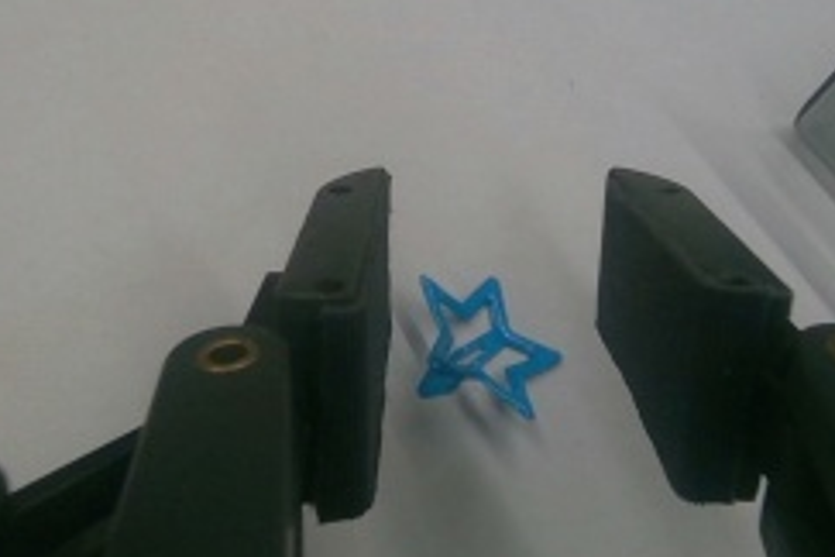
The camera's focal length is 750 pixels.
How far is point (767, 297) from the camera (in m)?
0.069
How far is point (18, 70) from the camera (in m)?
0.151
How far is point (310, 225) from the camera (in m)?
0.088
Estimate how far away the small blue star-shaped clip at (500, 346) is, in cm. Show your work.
True size ≈ 2.2 cm
Edge pixels: (436, 344), (552, 348)
Size in the image = √((552 − 436)² + (348 − 344)²) = 116 px
Distance from the camera = focal length × true size / size in the image = 750 × 2.2 / 116 = 14.2 cm
